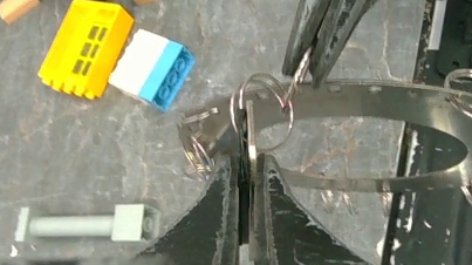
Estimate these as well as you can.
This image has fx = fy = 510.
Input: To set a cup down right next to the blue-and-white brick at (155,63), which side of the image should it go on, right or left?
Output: left
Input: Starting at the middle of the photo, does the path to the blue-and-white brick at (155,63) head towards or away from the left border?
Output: towards
